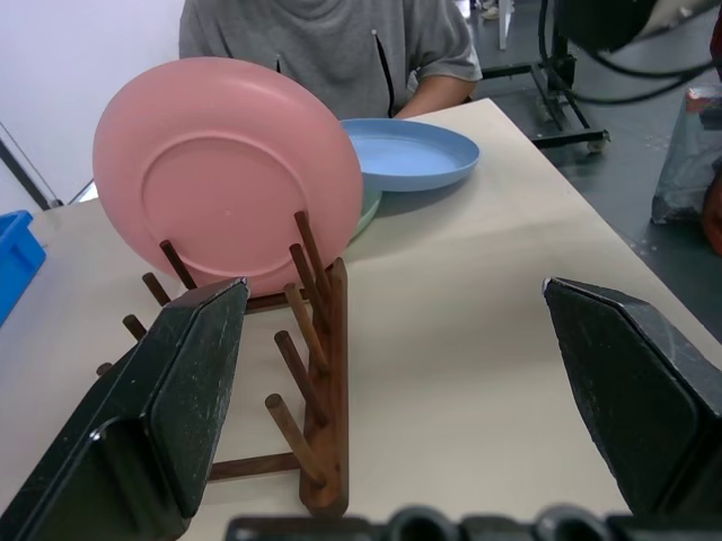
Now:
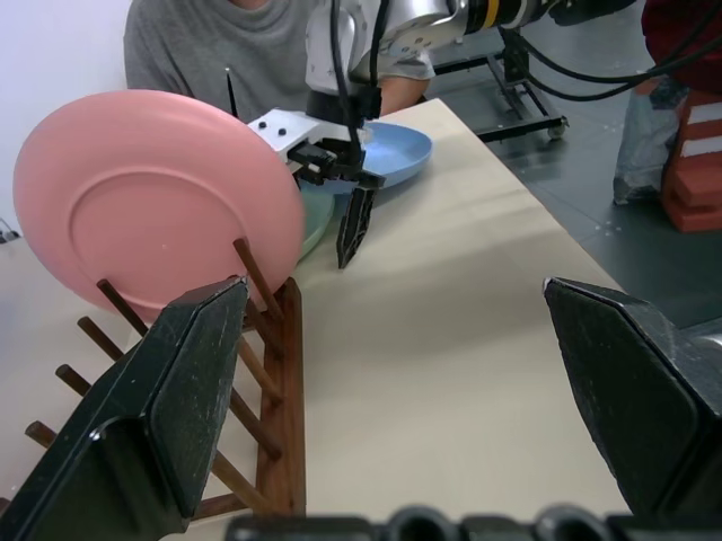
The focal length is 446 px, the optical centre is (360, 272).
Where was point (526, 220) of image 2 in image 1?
[577, 220]
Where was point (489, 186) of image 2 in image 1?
[539, 185]
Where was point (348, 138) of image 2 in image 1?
moved
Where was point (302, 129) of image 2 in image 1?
moved
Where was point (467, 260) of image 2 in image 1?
[515, 255]
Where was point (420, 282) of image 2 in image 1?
[467, 272]
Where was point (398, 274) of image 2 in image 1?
[445, 263]
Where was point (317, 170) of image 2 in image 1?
moved
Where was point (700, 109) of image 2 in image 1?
out of view
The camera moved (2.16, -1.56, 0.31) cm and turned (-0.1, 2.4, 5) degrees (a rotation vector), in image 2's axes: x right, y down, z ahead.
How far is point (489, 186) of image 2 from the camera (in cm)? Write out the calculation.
In image 1: (539, 185)
Lens distortion: small
Corrected for the turn = (539, 185) rotated by (0.1, -2.4, -5) degrees = (510, 171)
Disparity in x = 510 - 489 = 21 px
Pixels from centre = 510 - 360 = 150 px
Depth = (focal length * move right - pixels from centre * move ahead) / disparity = (446 * 2.16 - 150 * 0.31) / 21 = (963.36 - 46.5) / 21 = 916.86 / 21 = 43.7 cm
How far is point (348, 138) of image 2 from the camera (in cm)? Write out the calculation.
In image 1: it moved, so can't triangulate
Depth: about 32.9 cm
